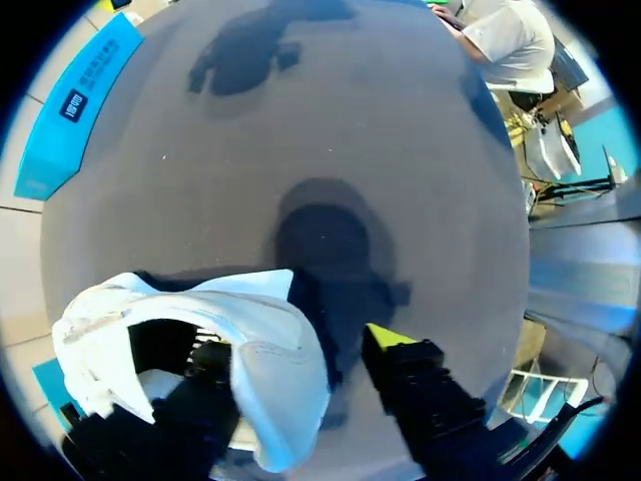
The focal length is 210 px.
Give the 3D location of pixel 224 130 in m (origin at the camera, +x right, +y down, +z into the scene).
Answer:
(-0.085, -0.103, 0.157)

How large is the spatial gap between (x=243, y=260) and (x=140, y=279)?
0.120 m

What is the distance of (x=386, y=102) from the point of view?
159mm

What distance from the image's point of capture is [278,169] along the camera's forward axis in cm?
15.7

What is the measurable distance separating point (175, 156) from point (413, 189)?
0.218m

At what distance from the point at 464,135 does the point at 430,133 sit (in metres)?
0.047

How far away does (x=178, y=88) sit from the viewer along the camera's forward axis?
6.21 inches

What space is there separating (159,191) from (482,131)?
0.345 m

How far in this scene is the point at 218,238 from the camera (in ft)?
0.509

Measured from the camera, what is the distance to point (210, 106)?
158mm

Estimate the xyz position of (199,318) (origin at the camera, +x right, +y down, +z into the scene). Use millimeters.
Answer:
(-47, 29, 71)

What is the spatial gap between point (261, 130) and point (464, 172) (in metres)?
0.189

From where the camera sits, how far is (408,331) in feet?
0.510

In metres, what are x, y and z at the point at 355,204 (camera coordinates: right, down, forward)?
(0.027, -0.031, 0.157)

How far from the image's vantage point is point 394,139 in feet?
0.520

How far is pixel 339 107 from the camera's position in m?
0.159

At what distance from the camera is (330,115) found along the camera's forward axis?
158mm

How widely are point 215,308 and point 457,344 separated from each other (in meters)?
0.204
